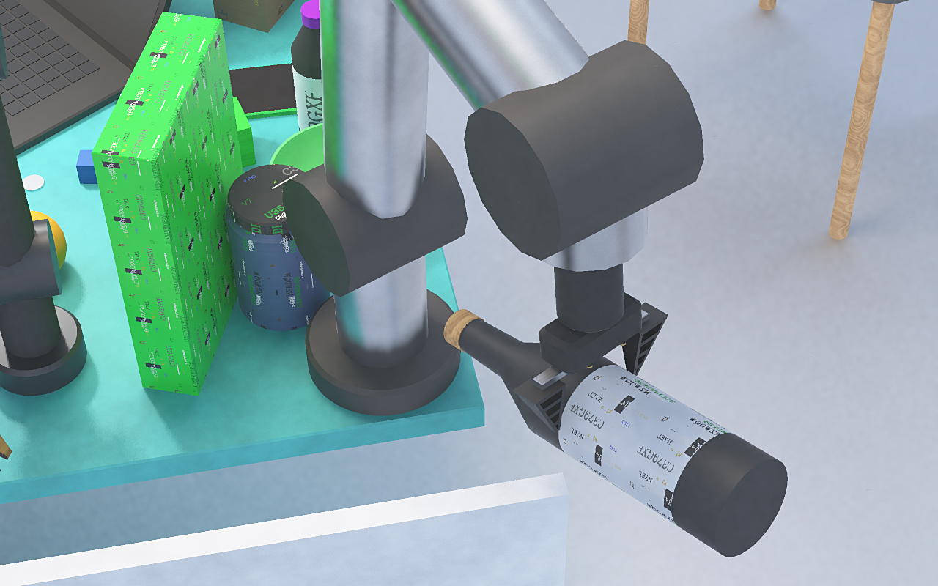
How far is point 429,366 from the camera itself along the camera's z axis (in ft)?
5.341

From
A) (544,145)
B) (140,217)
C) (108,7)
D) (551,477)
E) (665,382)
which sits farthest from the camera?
(665,382)

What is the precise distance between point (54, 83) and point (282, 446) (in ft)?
1.791

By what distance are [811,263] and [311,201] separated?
1.301 m

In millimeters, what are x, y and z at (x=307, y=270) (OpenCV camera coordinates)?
(-147, -20, 1653)

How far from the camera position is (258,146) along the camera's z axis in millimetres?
1880

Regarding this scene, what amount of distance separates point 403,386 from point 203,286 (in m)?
0.199

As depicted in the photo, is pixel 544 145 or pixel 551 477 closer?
pixel 544 145

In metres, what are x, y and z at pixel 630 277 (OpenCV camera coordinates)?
(0.232, -0.022, 2.609)

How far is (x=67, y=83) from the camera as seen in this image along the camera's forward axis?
1930 millimetres

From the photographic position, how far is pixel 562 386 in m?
1.278

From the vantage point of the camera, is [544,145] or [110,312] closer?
[544,145]

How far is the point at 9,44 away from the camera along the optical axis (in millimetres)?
1975

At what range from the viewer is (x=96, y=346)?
1.694 metres

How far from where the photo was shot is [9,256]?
154.6cm

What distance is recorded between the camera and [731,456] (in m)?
1.234

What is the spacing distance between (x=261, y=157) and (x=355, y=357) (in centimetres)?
33.0
